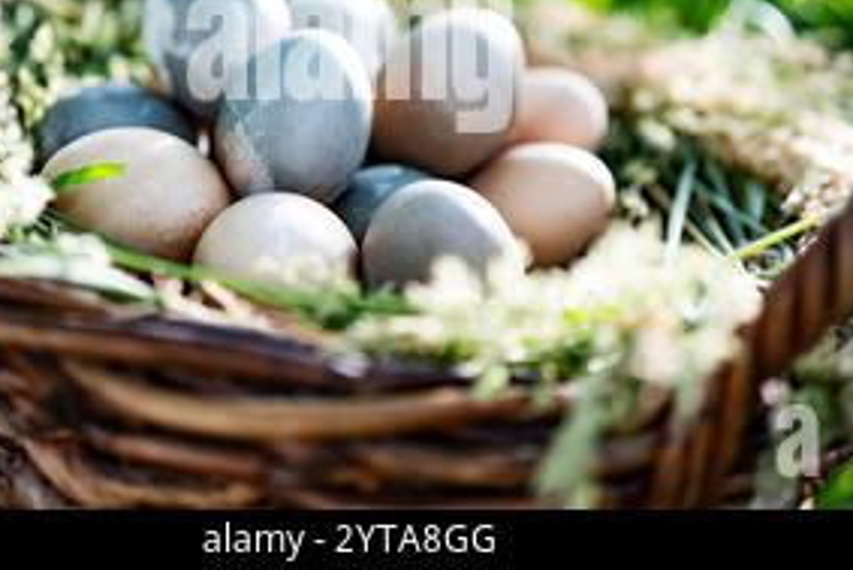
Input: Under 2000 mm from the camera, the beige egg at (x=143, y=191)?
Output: yes
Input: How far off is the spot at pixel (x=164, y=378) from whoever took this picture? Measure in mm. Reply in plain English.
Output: In this image, the depth of the spot at pixel (x=164, y=378) is roughly 582 mm.
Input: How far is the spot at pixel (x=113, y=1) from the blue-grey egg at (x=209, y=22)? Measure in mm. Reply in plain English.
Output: distance from the spot at pixel (x=113, y=1) to the blue-grey egg at (x=209, y=22) is roughly 101 mm
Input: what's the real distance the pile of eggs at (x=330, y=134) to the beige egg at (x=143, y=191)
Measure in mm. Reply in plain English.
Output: In the real scene, the pile of eggs at (x=330, y=134) and the beige egg at (x=143, y=191) are separated by 63 mm, point to point.
